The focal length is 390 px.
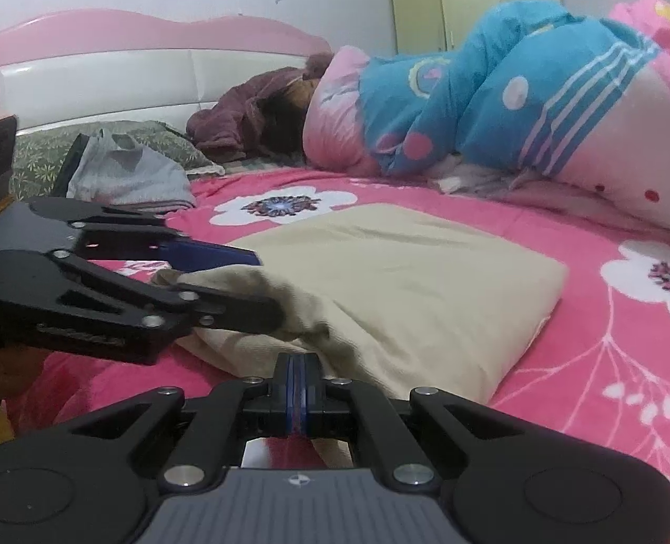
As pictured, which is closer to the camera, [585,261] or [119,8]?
[585,261]

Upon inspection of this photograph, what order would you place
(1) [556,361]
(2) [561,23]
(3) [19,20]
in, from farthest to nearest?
(3) [19,20], (2) [561,23], (1) [556,361]

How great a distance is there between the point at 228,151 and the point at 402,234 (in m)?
0.800

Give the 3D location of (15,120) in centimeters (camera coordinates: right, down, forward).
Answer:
(-16.3, -8.0, 14.1)

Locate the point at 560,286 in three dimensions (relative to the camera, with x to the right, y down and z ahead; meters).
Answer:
(0.169, 0.011, 0.259)

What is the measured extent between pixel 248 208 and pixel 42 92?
732 mm

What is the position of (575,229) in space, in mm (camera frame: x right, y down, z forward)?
(323, -55, 452)

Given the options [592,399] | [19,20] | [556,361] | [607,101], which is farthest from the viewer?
[19,20]

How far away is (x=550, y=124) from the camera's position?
0.457 metres

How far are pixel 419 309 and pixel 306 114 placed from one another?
0.866 meters

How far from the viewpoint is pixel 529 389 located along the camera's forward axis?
0.188 meters

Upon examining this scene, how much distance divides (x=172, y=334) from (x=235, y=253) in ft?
0.269

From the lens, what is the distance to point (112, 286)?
14.2 cm

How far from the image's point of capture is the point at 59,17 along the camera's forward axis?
731 mm

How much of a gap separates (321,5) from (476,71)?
1378mm

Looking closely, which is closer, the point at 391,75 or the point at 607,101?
the point at 607,101

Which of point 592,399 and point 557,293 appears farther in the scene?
point 557,293

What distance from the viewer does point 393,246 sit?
292 mm

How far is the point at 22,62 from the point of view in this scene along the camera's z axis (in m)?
0.683

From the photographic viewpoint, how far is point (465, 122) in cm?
64.1

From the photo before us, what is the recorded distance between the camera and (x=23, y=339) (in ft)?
0.357

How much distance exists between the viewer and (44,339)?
0.112 meters

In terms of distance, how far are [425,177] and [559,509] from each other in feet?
2.482
